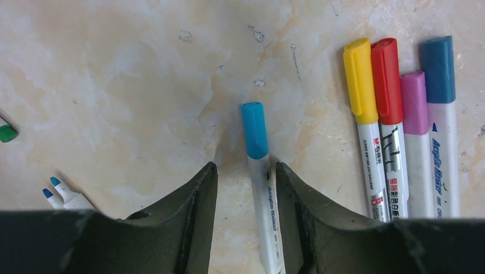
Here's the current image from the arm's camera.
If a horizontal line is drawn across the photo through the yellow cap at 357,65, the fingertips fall below it.
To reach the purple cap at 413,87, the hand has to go right.
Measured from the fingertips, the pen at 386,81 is 8.7 cm away.
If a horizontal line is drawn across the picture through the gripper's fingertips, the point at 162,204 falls below it.
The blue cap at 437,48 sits 11.3 cm from the gripper's fingertips.
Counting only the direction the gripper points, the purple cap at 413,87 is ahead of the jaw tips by 1.4 cm.
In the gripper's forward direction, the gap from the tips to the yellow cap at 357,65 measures 2.0 cm.
